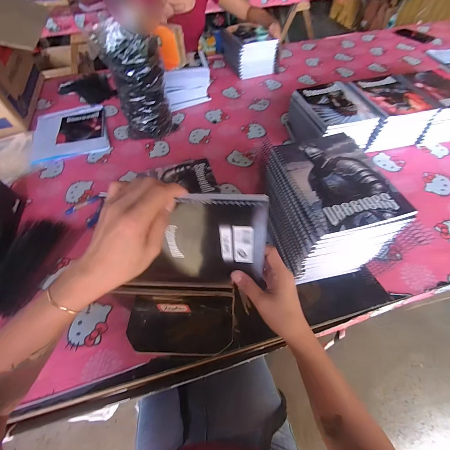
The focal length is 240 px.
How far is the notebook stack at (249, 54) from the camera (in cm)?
101.0
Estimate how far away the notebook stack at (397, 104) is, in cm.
73.2
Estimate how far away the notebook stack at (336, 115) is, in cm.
71.8
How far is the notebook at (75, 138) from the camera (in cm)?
81.4
